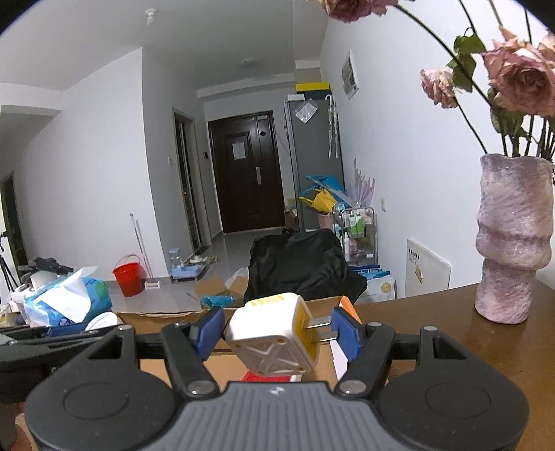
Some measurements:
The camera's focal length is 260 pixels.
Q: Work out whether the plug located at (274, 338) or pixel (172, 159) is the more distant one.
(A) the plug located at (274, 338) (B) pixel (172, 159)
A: (B)
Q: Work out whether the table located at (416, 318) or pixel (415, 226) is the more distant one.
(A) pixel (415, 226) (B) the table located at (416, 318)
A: (A)
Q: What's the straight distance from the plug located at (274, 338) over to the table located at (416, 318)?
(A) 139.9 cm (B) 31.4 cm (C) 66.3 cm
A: (B)
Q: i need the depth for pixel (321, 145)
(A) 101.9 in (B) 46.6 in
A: (A)
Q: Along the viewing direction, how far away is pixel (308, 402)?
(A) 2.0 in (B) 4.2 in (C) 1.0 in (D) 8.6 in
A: (A)
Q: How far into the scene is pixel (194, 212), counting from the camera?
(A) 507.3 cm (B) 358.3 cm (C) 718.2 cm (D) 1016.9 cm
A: (B)
